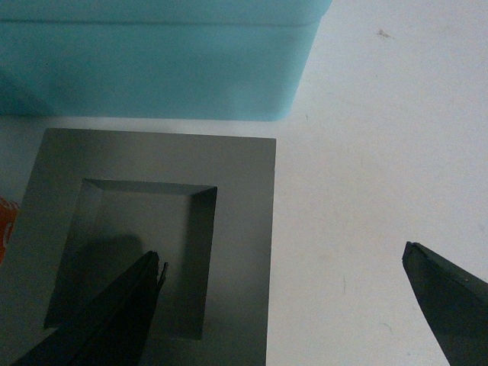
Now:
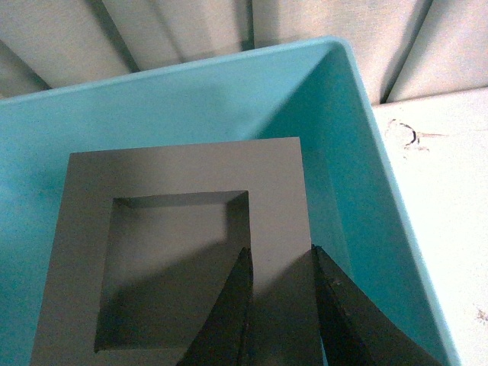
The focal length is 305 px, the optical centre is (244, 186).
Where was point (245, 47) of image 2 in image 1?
out of view
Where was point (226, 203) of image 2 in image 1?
moved
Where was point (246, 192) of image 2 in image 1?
moved
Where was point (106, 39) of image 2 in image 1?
out of view
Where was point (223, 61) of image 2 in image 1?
out of view
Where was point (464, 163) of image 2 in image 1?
out of view
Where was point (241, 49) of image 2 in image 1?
out of view
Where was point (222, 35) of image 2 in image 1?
out of view
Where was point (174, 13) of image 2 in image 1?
out of view
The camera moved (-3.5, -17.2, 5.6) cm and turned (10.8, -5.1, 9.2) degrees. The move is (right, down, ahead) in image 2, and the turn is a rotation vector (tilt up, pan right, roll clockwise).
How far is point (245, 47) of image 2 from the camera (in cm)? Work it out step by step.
Match in image 1: out of view, so can't triangulate
Depth ≈ 21.0 cm
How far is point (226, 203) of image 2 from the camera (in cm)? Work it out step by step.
Match in image 1: it moved, so can't triangulate
Depth ≈ 11.2 cm
